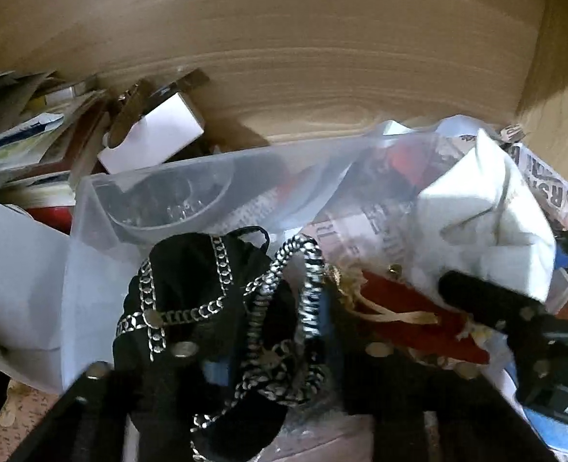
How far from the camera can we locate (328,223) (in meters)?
0.23

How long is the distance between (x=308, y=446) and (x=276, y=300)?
8.3 centimetres

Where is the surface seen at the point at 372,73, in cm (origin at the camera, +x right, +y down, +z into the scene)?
(8.6, -15.1, 24.9)

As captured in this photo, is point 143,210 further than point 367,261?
No

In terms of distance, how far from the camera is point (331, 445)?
12.5cm

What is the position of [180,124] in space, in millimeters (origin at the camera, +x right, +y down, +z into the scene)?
(-67, -68, 175)

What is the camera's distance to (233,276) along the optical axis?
155mm

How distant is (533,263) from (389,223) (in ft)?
0.44

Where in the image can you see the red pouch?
(408, 312)

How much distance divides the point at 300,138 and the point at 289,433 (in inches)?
9.97

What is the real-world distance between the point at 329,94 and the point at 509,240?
203 millimetres

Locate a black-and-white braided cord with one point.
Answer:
(307, 293)

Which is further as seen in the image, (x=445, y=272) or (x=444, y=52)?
(x=444, y=52)

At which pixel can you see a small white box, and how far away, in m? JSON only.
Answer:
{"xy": [156, 137], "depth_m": 0.174}

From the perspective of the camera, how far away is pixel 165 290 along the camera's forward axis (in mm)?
125

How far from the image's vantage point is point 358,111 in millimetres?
279

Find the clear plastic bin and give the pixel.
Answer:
[166,176]

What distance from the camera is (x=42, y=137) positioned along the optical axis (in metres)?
0.12

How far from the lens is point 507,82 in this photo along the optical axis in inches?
10.84

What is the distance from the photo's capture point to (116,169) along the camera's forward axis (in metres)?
0.17

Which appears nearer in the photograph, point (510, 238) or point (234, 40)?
point (510, 238)
